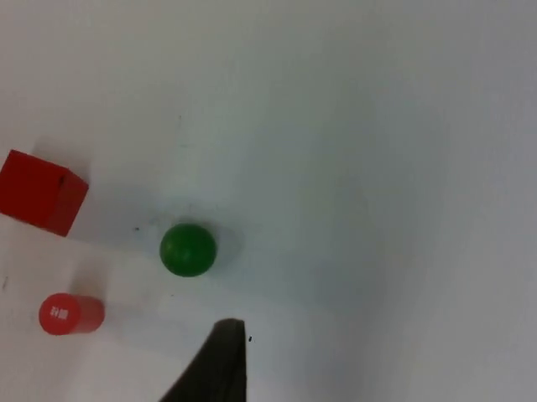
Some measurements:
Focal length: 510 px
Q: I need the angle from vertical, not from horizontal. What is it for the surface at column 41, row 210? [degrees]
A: 85
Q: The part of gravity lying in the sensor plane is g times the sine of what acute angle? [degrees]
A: 16
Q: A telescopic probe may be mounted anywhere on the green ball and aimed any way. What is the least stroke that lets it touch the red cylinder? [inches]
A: 2
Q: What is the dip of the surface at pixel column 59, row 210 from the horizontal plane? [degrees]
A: 89
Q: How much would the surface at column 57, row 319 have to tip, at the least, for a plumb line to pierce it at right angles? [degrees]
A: 1
